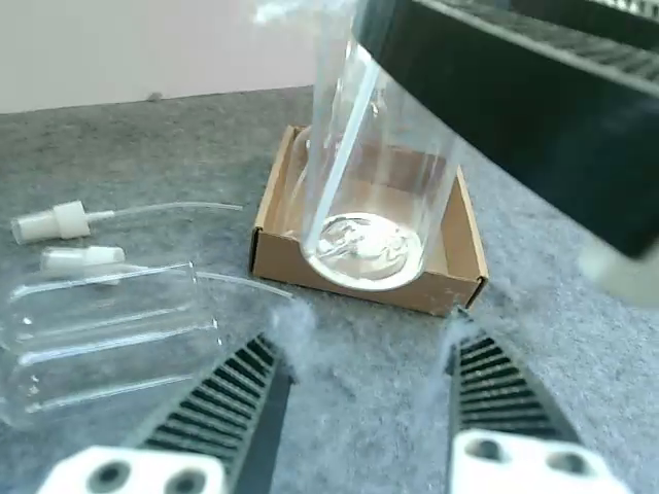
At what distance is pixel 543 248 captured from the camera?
0.409m

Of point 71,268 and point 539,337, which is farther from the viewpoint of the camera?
point 539,337

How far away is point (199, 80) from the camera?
495 mm

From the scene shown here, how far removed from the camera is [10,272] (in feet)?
0.916

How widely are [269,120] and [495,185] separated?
245mm

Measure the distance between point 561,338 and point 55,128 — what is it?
0.439m

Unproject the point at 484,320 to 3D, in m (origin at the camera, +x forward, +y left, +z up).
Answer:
(0.326, -0.109, -0.052)

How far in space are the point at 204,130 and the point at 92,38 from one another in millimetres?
120

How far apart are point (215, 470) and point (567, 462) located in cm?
5.7

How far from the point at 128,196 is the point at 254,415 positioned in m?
0.303

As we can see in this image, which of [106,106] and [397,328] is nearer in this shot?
[397,328]

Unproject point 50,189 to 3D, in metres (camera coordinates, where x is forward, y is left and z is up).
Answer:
(0.342, 0.204, 0.041)

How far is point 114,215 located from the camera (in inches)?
13.19

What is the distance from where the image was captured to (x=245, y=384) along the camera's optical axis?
0.334ft

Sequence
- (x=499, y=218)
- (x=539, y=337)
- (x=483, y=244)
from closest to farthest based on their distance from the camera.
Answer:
(x=539, y=337), (x=483, y=244), (x=499, y=218)

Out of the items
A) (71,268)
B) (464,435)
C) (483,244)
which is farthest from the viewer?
(483,244)

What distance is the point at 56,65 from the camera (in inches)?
16.07

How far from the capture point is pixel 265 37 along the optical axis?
0.510m

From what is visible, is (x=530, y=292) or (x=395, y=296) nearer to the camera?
(x=395, y=296)

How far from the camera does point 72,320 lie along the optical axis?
26.3cm

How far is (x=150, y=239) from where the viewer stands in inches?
12.73

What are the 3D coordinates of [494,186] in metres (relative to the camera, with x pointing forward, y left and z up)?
(0.478, -0.169, 0.061)

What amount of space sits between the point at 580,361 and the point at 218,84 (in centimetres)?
43.3
